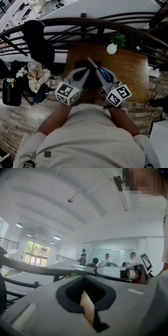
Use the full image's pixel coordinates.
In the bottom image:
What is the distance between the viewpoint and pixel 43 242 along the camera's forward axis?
5068 mm

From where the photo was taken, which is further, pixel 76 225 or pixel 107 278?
pixel 76 225

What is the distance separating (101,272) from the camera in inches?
4.46

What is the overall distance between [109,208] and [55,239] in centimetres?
651.5

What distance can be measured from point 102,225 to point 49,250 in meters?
7.011

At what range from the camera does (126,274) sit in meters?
0.091

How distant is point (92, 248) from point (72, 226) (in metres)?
2.726

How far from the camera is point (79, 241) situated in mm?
3376

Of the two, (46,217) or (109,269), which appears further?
(46,217)

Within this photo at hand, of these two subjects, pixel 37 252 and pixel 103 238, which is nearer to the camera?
pixel 103 238

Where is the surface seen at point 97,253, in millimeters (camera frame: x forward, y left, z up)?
(4511, -1233, -169)

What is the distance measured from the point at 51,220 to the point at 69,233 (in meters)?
2.231

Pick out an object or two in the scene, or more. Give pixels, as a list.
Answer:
- thin slit [88, 309]

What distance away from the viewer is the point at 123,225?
4.847ft

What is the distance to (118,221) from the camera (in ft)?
5.395

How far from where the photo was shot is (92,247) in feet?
15.925

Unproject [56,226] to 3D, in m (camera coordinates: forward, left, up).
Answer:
(3.974, 2.604, 2.373)

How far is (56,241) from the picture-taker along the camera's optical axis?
602.9 cm
